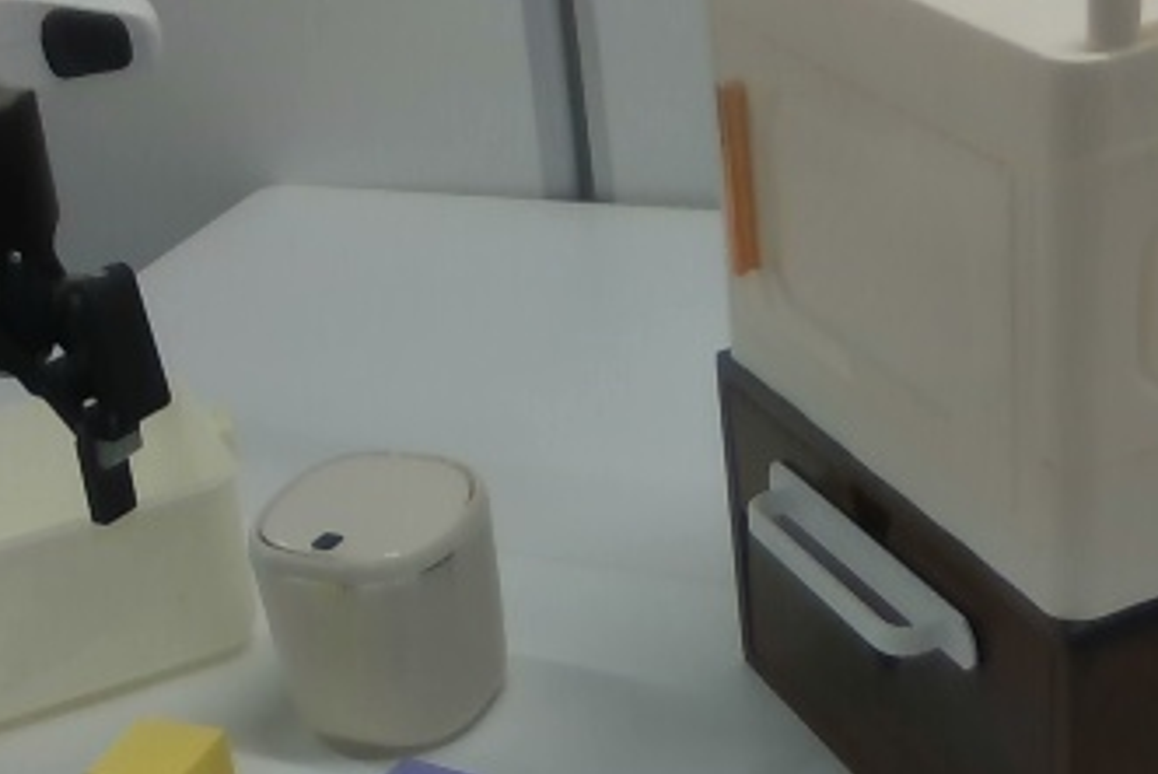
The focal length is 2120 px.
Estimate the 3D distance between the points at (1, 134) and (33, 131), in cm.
1.8
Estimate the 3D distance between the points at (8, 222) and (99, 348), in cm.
5.7
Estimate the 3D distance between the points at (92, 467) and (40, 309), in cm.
6.5
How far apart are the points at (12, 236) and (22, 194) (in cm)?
1.6
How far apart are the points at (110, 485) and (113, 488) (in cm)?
0.2
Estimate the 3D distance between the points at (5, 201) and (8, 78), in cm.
4.6
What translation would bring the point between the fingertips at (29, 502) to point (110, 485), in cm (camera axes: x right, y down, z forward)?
4.1, -0.4, -3.9
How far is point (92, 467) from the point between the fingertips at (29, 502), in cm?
5.7
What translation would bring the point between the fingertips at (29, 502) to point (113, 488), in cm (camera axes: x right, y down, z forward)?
4.2, -0.3, -3.9
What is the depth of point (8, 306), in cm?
82.0
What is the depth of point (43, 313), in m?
0.816
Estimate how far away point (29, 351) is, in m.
0.824
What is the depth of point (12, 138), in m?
0.792
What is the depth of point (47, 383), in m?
0.822
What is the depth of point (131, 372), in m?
0.830
